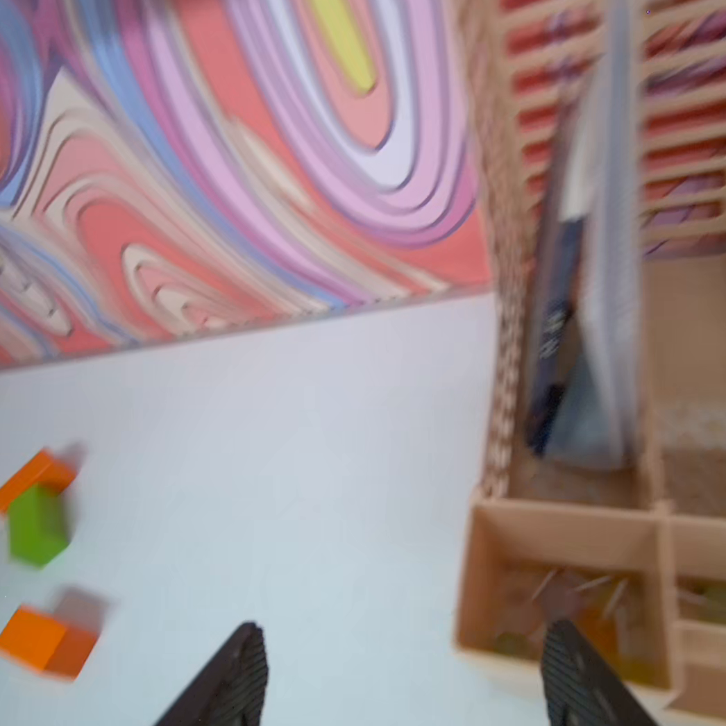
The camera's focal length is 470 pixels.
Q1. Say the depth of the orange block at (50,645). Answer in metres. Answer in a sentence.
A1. From the look of it, the orange block at (50,645) is 0.326 metres from the camera.

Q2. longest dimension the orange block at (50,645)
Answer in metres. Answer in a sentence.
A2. End to end, the orange block at (50,645) spans about 0.064 metres.

